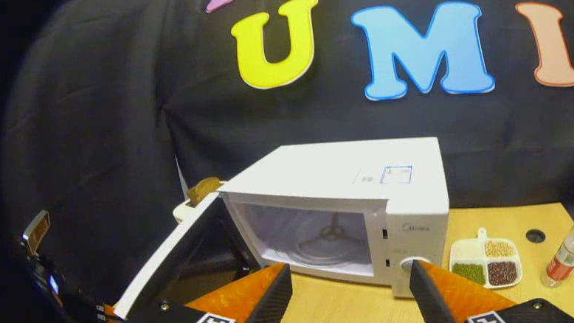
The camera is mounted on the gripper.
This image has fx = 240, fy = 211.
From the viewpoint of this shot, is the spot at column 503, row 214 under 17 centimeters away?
No
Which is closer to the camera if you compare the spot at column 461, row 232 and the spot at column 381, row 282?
Between the spot at column 461, row 232 and the spot at column 381, row 282, the lens is nearest to the spot at column 381, row 282.
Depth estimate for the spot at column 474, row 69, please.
The camera is separated from the spot at column 474, row 69 by 37.7 centimeters.
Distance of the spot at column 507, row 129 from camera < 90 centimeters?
Yes
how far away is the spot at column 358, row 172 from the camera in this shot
The photo places the spot at column 358, row 172 at a depth of 38.5 centimeters.
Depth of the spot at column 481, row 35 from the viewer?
The range from the camera to the spot at column 481, row 35 is 33.3 centimeters.
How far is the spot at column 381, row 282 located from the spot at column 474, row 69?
The distance of the spot at column 381, row 282 from the spot at column 474, row 69 is about 57.6 centimeters.
